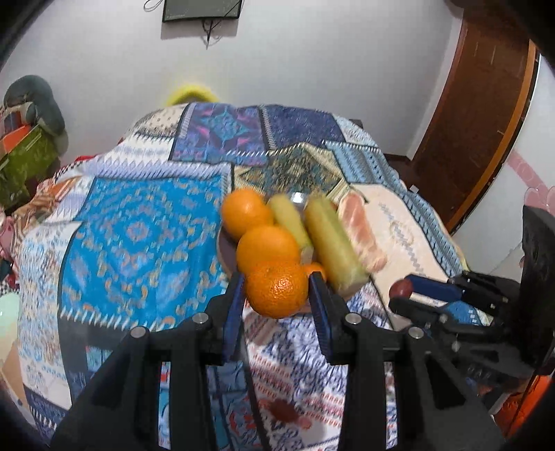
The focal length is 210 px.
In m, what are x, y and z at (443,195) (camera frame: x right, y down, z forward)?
(1.578, -0.268, 1.574)

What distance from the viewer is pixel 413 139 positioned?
70.82 inches

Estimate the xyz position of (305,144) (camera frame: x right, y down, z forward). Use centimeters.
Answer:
(5.9, -17.1, 43.6)

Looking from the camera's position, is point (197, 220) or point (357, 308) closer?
point (357, 308)

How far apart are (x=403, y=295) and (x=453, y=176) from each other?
2033 mm

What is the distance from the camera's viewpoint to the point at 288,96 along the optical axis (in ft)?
3.868

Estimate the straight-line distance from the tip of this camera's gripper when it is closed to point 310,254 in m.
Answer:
0.100

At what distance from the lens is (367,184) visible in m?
0.431

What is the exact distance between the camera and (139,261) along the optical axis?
0.205 m

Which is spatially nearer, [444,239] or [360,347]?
[360,347]

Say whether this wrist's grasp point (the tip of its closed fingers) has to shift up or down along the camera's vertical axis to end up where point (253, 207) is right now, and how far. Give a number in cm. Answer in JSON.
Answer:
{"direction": "up", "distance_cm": 5.2}

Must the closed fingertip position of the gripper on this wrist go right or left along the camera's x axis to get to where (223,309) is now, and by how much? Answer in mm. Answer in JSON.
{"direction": "left", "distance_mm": 24}

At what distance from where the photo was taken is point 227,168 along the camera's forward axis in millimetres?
371

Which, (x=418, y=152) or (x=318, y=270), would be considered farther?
(x=418, y=152)

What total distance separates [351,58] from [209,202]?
1.440 meters

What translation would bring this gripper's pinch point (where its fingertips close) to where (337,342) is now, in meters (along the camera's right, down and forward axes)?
(0.022, 0.009, -0.062)

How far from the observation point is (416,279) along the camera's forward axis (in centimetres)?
16.0

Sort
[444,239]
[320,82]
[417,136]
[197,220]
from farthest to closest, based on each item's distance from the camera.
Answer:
[417,136] → [320,82] → [444,239] → [197,220]

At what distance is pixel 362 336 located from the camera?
0.066 metres

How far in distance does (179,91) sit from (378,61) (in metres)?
1.360

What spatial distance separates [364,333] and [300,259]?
145 mm

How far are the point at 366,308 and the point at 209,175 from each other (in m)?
0.318

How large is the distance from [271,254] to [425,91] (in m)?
2.216

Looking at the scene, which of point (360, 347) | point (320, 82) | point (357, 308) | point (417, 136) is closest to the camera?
point (360, 347)

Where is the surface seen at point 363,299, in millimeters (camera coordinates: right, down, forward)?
(101, 90, 230)

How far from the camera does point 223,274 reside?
0.732ft

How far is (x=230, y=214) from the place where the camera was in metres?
0.228
